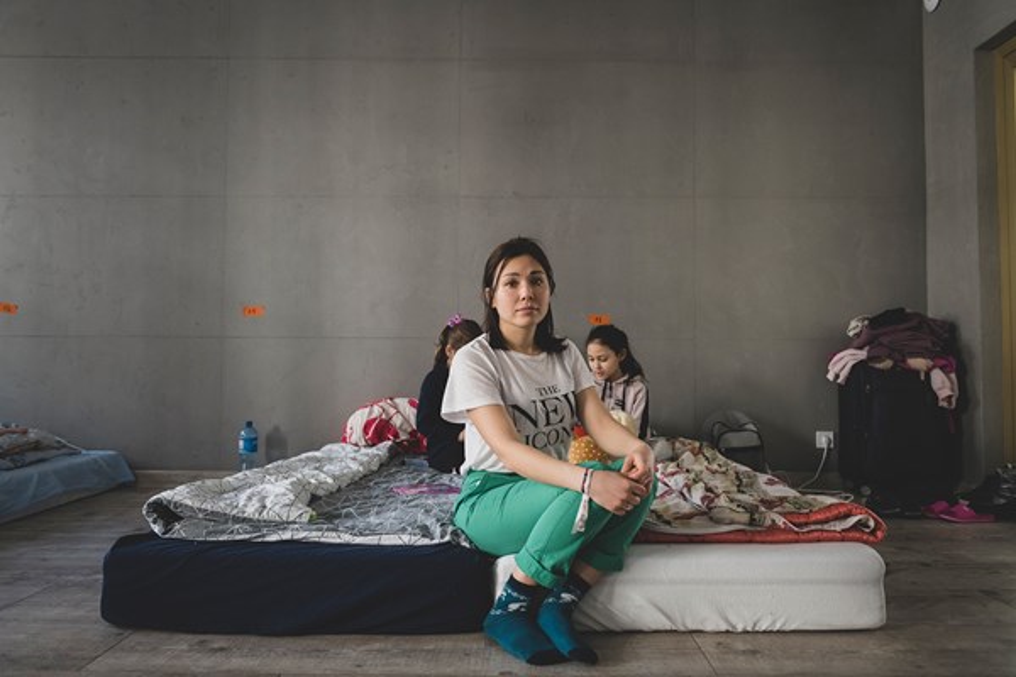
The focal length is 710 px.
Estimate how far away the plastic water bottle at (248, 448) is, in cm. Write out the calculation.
Opposite edges: (248, 420), (248, 469)
True size ≈ 28.3 cm
Size in pixels = 469 − 420 = 49 px
Depth = focal length × true size / size in pixels = 710 × 28.3 / 49 = 410.1 cm
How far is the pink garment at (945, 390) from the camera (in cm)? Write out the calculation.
Opposite edges: (940, 368), (944, 407)
True size ≈ 20.3 cm
Size in pixels = √((944 − 940)² + (407 − 368)²) = 39 px
Depth = focal length × true size / size in pixels = 710 × 20.3 / 39 = 369.6 cm
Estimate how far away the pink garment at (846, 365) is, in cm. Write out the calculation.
Opposite edges: (861, 349), (831, 382)
True size ≈ 24.6 cm
Size in pixels = √((861 − 831)² + (382 − 349)²) = 45 px
Depth = focal length × true size / size in pixels = 710 × 24.6 / 45 = 388.1 cm
